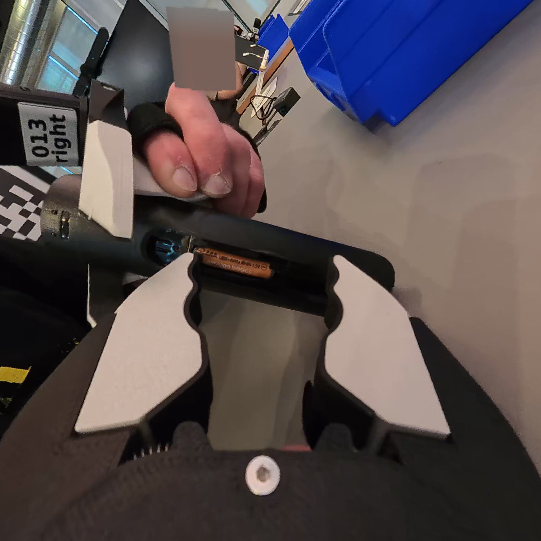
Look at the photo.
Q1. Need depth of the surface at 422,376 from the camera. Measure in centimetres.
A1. The camera is 7cm from the surface at 422,376.

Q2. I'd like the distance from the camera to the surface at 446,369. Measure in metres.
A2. Looks like 0.07m.

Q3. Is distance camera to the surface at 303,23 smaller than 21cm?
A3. nope

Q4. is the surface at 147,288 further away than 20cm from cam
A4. nope

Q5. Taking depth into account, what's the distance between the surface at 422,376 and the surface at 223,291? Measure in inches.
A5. I get 4in.

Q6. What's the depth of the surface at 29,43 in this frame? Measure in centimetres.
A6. Approximately 349cm.

